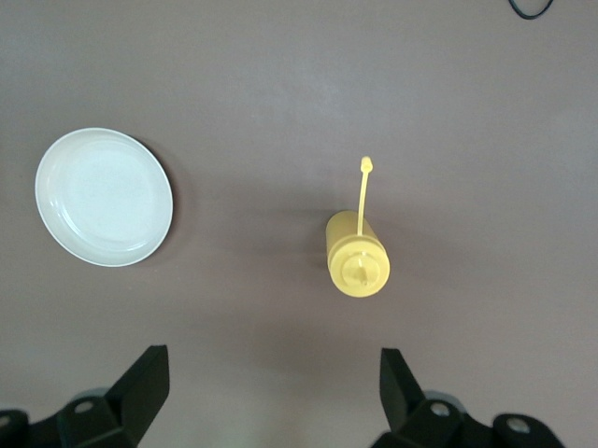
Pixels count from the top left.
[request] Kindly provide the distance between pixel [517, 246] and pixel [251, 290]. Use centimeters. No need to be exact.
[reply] The estimated distance from pixel [251, 290] to pixel [517, 246] is 39 centimetres.
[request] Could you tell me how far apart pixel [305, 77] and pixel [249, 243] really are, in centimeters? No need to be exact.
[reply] A string stretched from pixel [305, 77] to pixel [249, 243] would measure 24 centimetres.
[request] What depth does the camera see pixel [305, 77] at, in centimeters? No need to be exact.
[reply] Pixel [305, 77] appears at a camera distance of 48 centimetres.
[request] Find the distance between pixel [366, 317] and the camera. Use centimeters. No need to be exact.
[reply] The range from the camera to pixel [366, 317] is 55 centimetres.
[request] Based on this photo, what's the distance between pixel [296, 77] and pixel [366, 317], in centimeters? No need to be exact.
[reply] A straight line from pixel [296, 77] to pixel [366, 317] would be 36 centimetres long.
